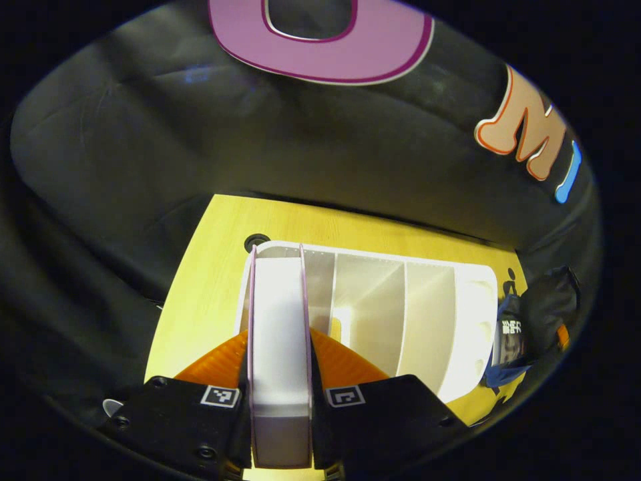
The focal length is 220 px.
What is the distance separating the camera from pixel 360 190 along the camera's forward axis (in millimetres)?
417

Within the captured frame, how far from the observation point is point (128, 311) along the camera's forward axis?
37.5 cm

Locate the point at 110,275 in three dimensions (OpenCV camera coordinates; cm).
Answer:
(-51.1, 9.9, 33.0)

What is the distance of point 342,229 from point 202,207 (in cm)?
33.7

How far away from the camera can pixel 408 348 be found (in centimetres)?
28.6

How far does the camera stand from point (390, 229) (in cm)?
51.3

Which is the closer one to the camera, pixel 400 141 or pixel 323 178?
pixel 400 141

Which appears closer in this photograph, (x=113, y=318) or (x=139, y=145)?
(x=139, y=145)

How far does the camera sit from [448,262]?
24.6cm

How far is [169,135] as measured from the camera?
10.42 inches

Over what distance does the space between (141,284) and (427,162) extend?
2.462 feet

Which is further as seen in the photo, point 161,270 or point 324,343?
point 161,270

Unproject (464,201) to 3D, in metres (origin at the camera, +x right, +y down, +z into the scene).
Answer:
(0.322, -0.096, 0.388)

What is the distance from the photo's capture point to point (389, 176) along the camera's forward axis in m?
0.37

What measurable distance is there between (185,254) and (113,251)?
0.22m

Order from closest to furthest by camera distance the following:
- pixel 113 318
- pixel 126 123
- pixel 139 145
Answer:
pixel 126 123 → pixel 139 145 → pixel 113 318

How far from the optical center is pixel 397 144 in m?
0.29

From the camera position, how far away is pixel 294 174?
394 millimetres

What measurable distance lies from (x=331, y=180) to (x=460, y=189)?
0.27 metres

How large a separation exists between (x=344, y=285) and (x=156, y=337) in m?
0.31

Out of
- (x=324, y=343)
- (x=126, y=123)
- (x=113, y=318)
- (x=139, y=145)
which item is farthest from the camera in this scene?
(x=113, y=318)

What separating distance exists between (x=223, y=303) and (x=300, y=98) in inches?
14.94

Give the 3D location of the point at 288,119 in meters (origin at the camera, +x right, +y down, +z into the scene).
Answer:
(-0.039, -0.210, 0.275)
